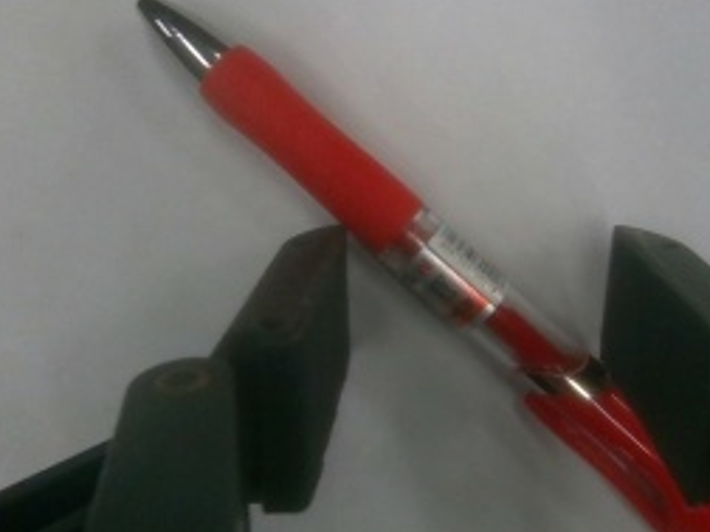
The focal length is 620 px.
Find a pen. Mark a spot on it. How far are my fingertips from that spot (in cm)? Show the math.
Where the fingertips would meet: pixel (470, 266), depth ~ 11.2 cm
Pen: pixel (412, 240), depth ~ 10.1 cm
Ahead = object depth - fingertip depth = 10.1 - 11.2 = -1.1 cm
Right of the fingertips ~ -1.0 cm
Down from the fingertips ~ -0.5 cm
Total distance = sqrt(ahead**2 + right**2 + down**2) = sqrt((-1.1)**2 + (-1.0)**2 + (-0.5)**2) = 1.6 cm
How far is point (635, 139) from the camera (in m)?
0.111
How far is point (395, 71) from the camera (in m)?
0.108
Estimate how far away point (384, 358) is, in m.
0.113
